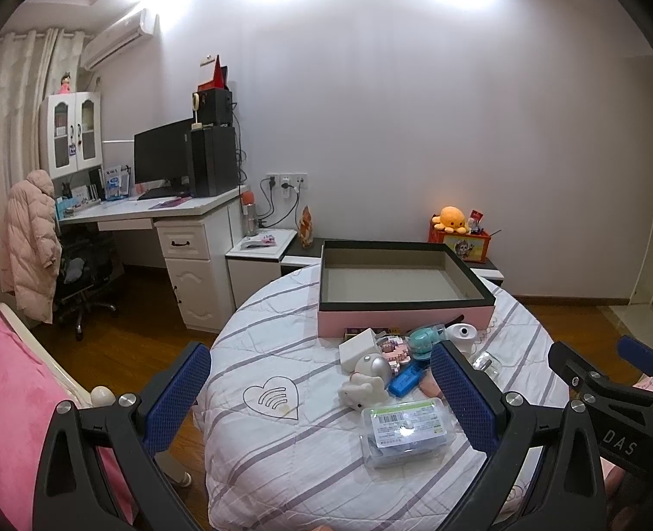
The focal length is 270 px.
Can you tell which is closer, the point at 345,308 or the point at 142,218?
the point at 345,308

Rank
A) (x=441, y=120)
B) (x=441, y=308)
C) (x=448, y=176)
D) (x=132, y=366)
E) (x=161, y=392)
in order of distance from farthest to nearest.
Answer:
(x=448, y=176) → (x=441, y=120) → (x=132, y=366) → (x=441, y=308) → (x=161, y=392)

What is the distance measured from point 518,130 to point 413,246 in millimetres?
1387

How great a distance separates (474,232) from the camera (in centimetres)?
134.0

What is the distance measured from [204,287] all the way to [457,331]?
4.051 ft

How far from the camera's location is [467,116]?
1.189m

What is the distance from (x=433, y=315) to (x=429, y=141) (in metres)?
1.281

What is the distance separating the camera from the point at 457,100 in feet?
3.805

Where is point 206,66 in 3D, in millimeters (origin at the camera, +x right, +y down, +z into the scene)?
(-629, -1066, 1014)

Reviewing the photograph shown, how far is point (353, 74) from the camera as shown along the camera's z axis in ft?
3.891

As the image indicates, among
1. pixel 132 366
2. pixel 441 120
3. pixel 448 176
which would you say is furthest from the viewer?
pixel 448 176

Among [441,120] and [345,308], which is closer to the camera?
[345,308]

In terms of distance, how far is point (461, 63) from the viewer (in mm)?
1046

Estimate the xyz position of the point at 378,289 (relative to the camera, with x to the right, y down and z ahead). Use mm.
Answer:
(97, 44, 490)

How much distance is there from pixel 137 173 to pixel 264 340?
1.742m

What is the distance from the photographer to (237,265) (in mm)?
1334

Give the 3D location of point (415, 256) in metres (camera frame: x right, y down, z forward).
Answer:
(0.198, -0.019, 0.570)

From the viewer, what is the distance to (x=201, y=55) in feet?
3.872

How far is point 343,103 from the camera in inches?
50.00

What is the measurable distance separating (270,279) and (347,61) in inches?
50.73

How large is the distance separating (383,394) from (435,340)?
9.8 centimetres

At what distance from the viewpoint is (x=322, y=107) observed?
129.2cm

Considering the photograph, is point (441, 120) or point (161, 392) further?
point (441, 120)
